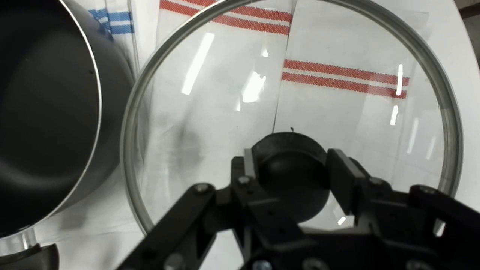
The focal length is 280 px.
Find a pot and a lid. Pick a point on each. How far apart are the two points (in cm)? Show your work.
Pot: pixel (67, 80), depth ≈ 32.7 cm
Lid: pixel (327, 73), depth ≈ 31.3 cm
Offset in the image plane ≈ 30.4 cm
Depth offset = 32.7 − 31.3 = 1.4 cm
Distance = √(offset in the image plane² + depth offset²) = √(30.4² + 1.4²) = 30.4 cm
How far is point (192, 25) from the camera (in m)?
0.20
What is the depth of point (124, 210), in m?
0.34
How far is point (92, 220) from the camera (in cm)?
34.2
